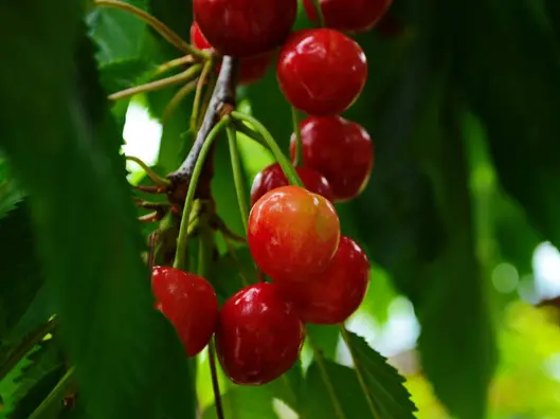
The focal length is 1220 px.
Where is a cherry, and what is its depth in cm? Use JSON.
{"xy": [258, 335], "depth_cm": 25.8}
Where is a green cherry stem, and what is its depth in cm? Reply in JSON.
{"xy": [192, 193], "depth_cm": 25.4}
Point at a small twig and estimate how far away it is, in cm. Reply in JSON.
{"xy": [157, 84], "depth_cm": 30.5}
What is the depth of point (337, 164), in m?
0.315
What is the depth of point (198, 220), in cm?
28.7
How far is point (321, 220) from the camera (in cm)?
24.6
